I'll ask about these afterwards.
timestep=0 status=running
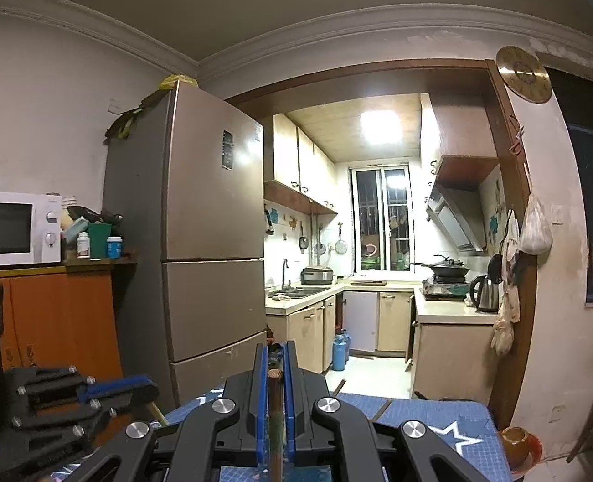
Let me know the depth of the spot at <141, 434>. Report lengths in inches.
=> 2.1 inches.
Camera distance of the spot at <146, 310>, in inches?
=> 35.2 inches.
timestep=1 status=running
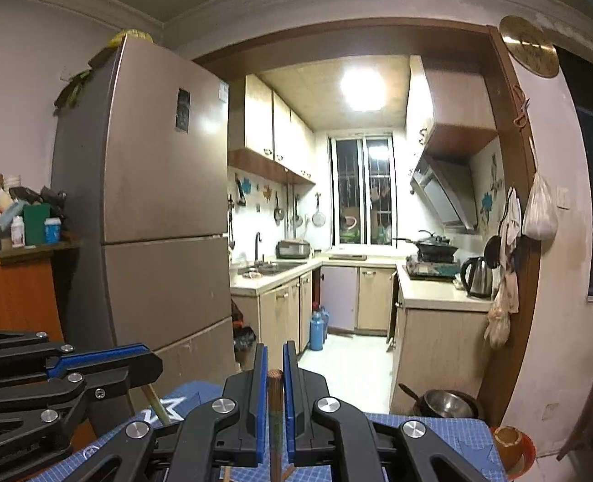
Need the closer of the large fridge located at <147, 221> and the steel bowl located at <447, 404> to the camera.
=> The large fridge.
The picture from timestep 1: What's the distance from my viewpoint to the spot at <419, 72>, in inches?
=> 52.1 inches.
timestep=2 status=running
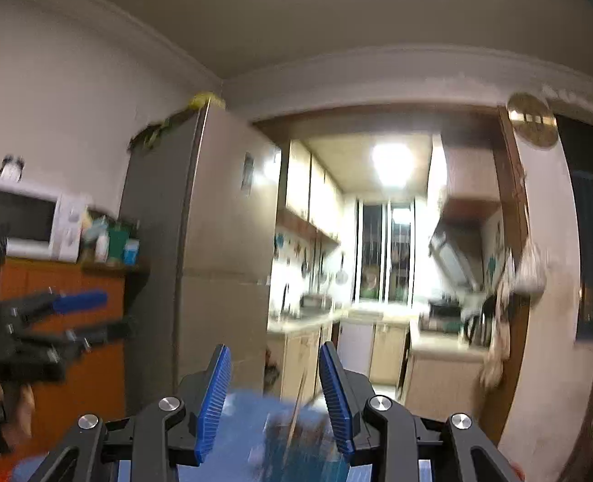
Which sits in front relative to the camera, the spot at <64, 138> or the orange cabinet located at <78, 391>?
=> The orange cabinet located at <78, 391>.
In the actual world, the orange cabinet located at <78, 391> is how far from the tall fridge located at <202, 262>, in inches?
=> 27.1 inches.
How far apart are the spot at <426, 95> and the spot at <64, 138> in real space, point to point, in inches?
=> 73.6 inches.
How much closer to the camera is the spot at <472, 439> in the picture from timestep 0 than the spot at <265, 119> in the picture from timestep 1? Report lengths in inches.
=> 63.0 inches.
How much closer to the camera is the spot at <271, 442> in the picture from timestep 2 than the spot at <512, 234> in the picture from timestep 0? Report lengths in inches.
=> 27.4 inches.
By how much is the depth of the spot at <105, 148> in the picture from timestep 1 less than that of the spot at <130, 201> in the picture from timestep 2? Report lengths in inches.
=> 22.8 inches.
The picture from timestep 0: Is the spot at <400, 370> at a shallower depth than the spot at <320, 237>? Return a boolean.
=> True
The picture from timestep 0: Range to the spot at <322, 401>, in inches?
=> 3.0 inches.
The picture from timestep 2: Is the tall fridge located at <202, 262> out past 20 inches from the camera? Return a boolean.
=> True
